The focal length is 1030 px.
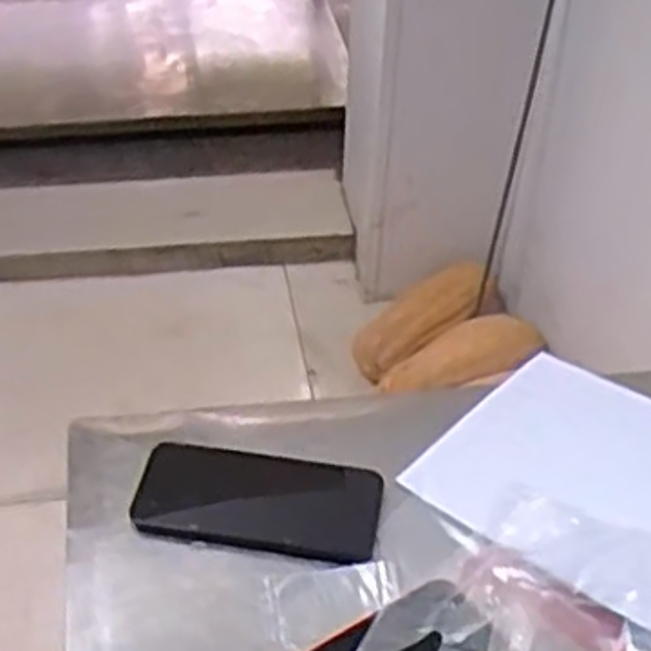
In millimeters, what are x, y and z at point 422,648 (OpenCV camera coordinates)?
(56, 185, 581)

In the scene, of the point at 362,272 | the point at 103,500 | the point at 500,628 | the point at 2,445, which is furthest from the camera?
the point at 362,272

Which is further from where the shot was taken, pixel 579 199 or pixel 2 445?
pixel 579 199

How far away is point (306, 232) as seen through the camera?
84.90 inches

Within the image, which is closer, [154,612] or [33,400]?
[154,612]

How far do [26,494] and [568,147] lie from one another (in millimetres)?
1120

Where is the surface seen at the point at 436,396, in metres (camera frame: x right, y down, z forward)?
(0.091, 0.059, 0.847)

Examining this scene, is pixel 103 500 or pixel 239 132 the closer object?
pixel 103 500

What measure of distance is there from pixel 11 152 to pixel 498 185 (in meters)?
1.10

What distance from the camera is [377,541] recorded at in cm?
65.5

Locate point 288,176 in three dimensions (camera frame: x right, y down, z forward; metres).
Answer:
(-0.084, -0.334, 2.371)

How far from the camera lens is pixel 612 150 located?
72.27 inches

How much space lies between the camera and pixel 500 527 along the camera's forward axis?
0.67 meters

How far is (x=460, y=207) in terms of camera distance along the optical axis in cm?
191.5

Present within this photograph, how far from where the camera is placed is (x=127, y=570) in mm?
635

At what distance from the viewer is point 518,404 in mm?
773

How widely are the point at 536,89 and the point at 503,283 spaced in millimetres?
347

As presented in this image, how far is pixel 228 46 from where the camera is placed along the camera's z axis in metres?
2.74

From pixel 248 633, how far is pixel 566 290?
1453 mm

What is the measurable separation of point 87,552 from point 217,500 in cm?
8.9

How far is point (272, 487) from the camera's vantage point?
0.68 meters

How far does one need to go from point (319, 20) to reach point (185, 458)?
225.6cm

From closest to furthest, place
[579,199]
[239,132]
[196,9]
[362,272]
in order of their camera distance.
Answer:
1. [579,199]
2. [362,272]
3. [239,132]
4. [196,9]
